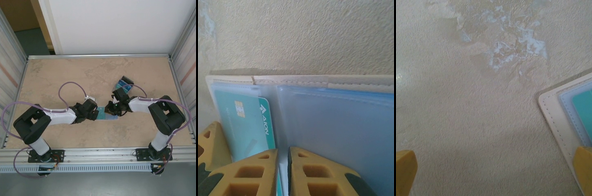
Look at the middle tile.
**please estimate depth for the spot at 251,98
(1) 46 mm
(2) 96 mm**
(2) 96 mm

**How far does the spot at 327,140 lie from the point of view of this shot?
(1) 78 mm
(2) 790 mm
(3) 366 mm
(4) 169 mm**
(1) 78 mm

**Depth check: is the spot at 264,15 in front of the spot at 279,156 from the camera's point of view?
(1) No
(2) Yes**
(2) Yes

**I need to know which is nearer the camera, the spot at 282,167 or the spot at 365,138.
(1) the spot at 365,138
(2) the spot at 282,167**
(1) the spot at 365,138

**how far is it the spot at 251,98 to the spot at 327,140
(1) 23 mm
(2) 11 mm
(3) 50 mm**
(3) 50 mm

**I'd like the distance from the camera to the teal card located at 248,127.
(1) 107 mm
(2) 24 mm
(3) 50 mm**
(1) 107 mm

